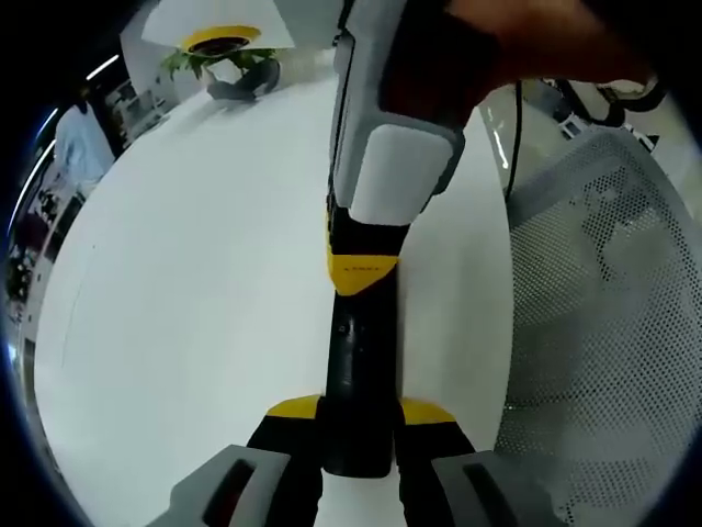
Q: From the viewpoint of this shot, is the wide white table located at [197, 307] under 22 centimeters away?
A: Yep
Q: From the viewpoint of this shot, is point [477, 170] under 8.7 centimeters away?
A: Nope
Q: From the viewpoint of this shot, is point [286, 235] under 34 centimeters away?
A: Yep
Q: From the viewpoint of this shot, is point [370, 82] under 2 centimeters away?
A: Nope
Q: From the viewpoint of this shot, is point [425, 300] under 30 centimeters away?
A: Yep
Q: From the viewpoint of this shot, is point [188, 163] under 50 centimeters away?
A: Yep
